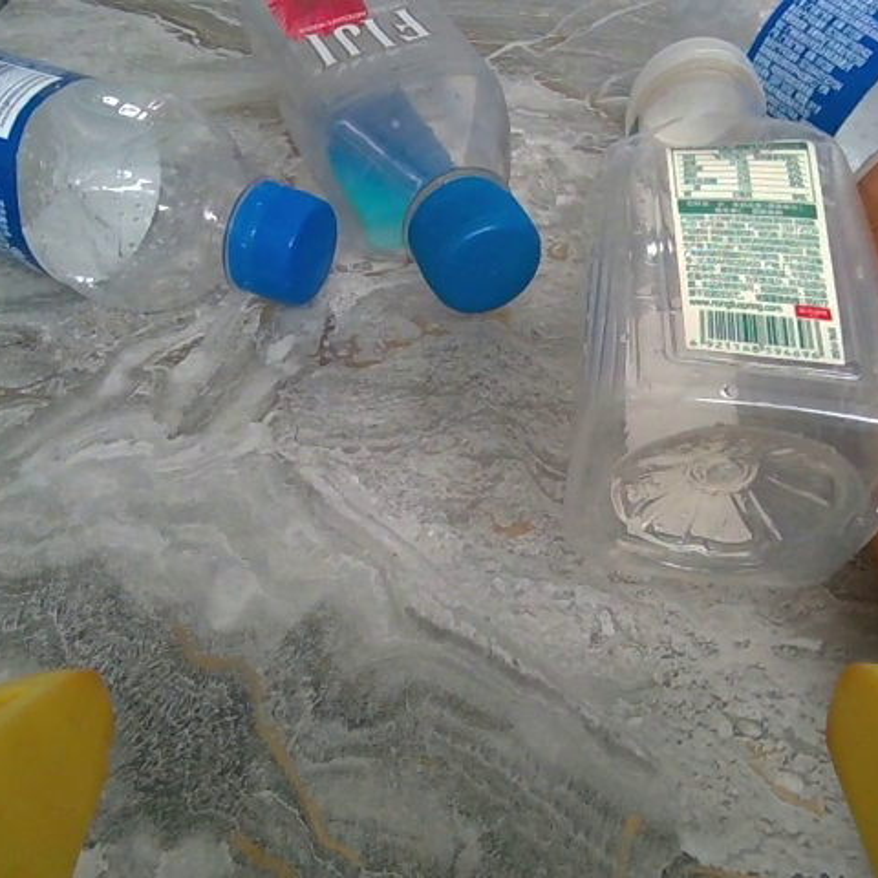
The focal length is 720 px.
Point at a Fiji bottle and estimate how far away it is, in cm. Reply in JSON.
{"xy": [383, 110], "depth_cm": 20.0}
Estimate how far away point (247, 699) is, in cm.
14.7
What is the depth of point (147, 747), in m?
0.142
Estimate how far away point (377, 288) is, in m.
0.219
